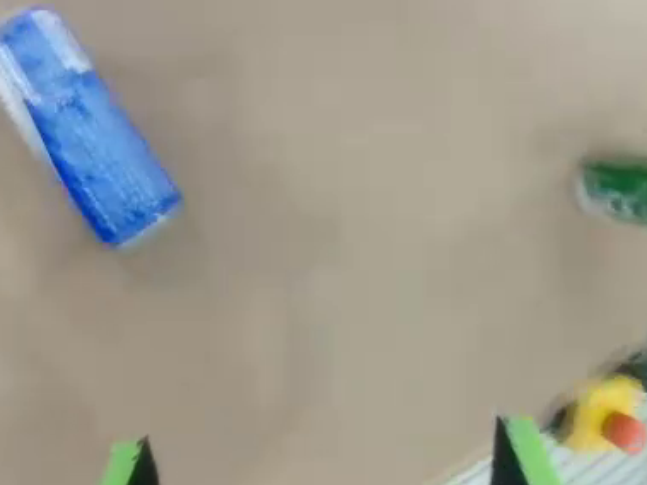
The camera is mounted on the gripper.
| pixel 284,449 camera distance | 0.404 m. |
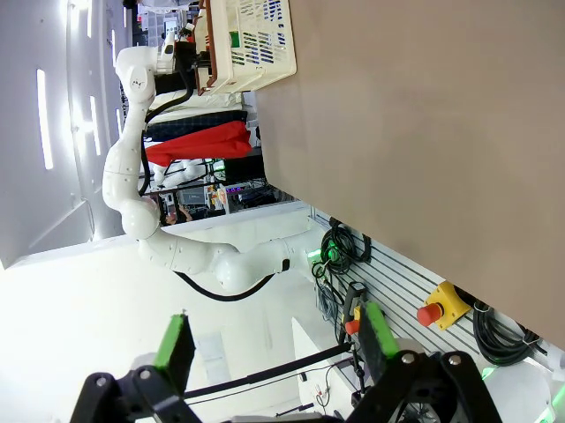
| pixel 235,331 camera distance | 2.130 m. |
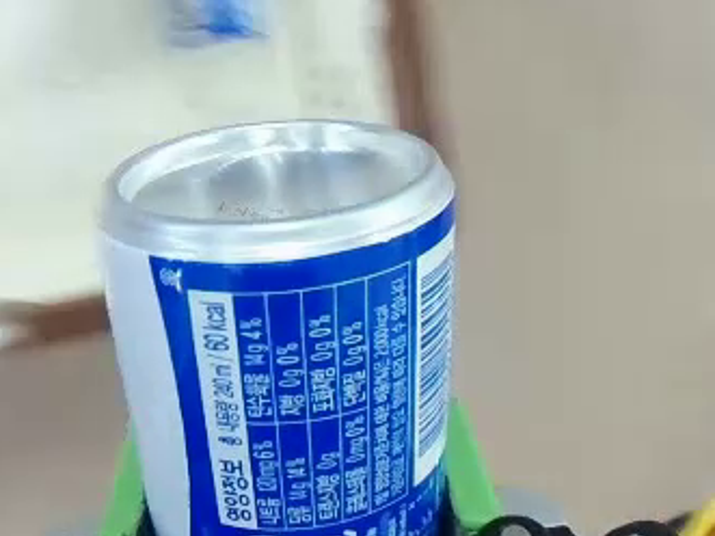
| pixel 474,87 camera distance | 0.465 m. |
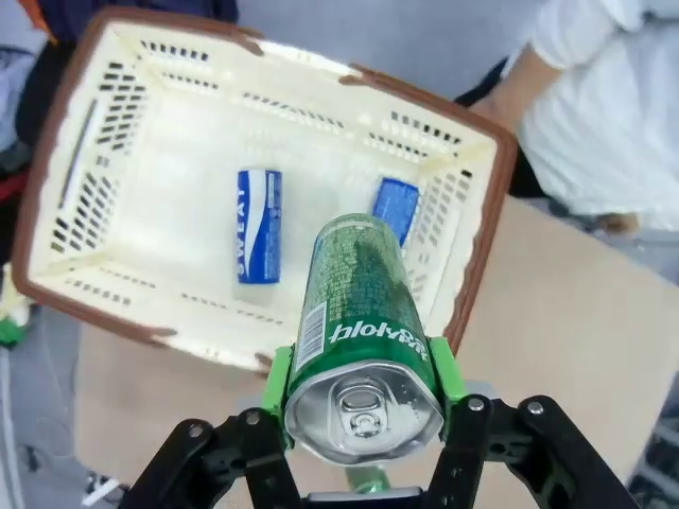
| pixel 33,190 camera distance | 0.242 m. |
